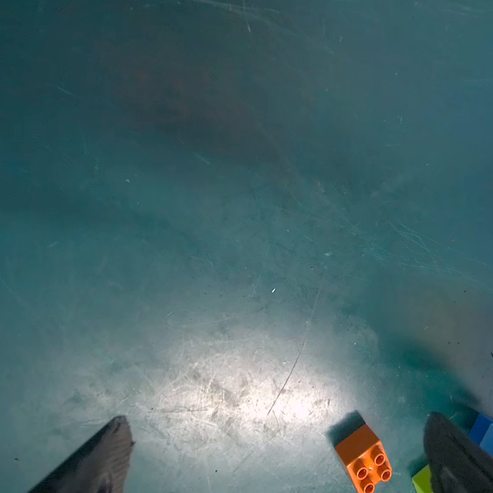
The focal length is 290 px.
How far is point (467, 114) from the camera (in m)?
0.222
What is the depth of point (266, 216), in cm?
18.8
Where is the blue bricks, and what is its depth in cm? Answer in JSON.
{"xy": [491, 436], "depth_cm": 25.8}
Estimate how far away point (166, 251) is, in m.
0.174
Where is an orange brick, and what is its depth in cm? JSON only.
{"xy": [364, 456], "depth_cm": 21.8}
